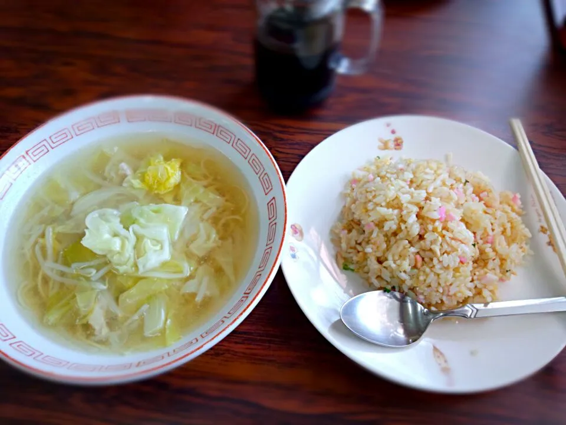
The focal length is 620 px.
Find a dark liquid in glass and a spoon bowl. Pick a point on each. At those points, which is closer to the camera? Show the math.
Dark liquid in glass: pixel (295, 58), depth ≈ 54.3 cm
Spoon bowl: pixel (386, 318), depth ≈ 45.2 cm
Comparison: 45.2 < 54.3
Answer: spoon bowl
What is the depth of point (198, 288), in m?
0.46
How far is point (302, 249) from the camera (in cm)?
48.2
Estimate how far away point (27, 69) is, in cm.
62.9
